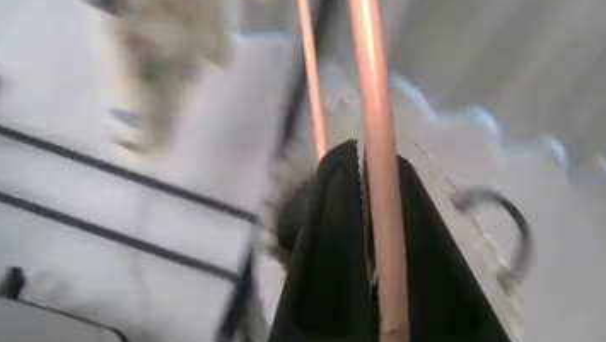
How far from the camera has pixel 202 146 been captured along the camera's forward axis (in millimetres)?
1328

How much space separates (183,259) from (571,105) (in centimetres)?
104.1

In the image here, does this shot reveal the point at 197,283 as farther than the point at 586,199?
No

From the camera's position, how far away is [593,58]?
1.25 meters

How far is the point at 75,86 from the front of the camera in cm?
134.1

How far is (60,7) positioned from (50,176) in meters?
0.51

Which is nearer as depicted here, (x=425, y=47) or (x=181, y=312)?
(x=181, y=312)

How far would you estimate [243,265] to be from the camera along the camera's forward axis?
3.923ft

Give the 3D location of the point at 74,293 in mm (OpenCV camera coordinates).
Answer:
(-460, 247, 1106)

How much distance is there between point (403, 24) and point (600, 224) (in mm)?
797

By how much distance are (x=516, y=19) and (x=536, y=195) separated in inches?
20.63

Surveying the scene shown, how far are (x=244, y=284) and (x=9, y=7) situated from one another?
944 mm

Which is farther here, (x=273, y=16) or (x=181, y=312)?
(x=273, y=16)

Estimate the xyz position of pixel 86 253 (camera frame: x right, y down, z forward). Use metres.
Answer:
(-0.451, 0.173, 1.146)

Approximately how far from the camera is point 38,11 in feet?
4.69

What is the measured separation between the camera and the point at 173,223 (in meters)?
1.22

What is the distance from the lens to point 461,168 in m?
1.48

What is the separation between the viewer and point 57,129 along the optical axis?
1272 millimetres

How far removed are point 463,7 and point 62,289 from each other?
3.441ft

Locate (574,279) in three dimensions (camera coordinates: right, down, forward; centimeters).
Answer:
(71.3, 28.5, 140.9)

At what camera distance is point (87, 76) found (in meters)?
1.36
